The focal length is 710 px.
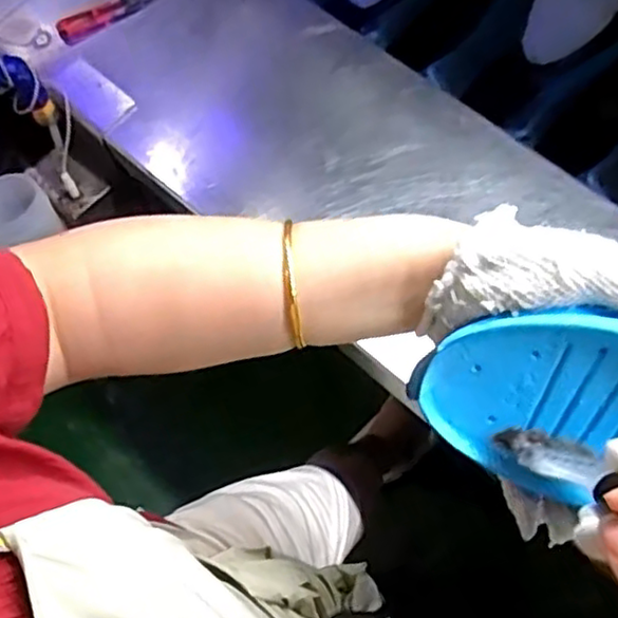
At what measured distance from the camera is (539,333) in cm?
31.2

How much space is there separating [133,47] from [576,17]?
44.0 cm

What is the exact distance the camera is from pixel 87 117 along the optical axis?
2.402ft

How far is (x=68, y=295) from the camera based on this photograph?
338 millimetres

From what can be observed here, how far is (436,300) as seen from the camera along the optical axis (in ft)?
1.079

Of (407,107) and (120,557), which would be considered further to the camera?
(407,107)

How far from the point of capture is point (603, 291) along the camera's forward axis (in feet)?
0.975

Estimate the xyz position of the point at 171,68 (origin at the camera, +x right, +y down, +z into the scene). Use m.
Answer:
(-0.137, -0.231, 0.762)

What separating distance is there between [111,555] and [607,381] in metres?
0.221

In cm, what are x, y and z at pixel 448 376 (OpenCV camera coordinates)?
(6.4, 3.3, 33.2)

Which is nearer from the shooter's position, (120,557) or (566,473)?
(120,557)

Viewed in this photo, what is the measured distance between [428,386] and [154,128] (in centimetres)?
50.0

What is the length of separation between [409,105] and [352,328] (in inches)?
15.75

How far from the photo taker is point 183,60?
762 millimetres

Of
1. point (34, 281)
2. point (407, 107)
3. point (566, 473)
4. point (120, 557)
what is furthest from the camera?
point (407, 107)

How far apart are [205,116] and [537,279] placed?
508 mm

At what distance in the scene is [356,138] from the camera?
0.694m

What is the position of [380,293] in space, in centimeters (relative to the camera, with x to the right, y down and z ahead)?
(3.3, -0.5, 34.0)

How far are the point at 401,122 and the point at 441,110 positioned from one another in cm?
3.6

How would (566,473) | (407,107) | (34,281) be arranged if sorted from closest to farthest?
(566,473), (34,281), (407,107)

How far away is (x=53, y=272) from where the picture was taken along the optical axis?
13.41 inches

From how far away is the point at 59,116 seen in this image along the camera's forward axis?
757 mm

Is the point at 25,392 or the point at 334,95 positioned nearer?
the point at 25,392
